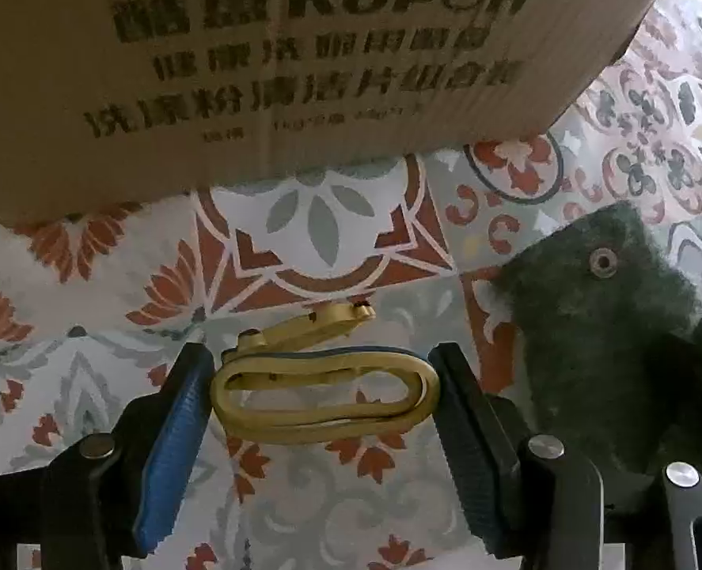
Operator: Point (530, 224) from point (627, 137), distance? Use inches. Digits only.
Robot: 3.7
Operator: Relative to point (271, 447), how far back does point (399, 245) sit? Use inches. Digits only.
Robot: 1.1
Operator: farther from camera: point (536, 194) or point (190, 281)?
Robot: point (536, 194)
Operator: Estimate the real-world distance between point (190, 281) and point (399, 245). Use inches. Digits only.
Robot: 3.0
Operator: Give me the difference in range between point (530, 224) and point (691, 430), the first being farther. Use inches. Digits only.
Robot: 2.6
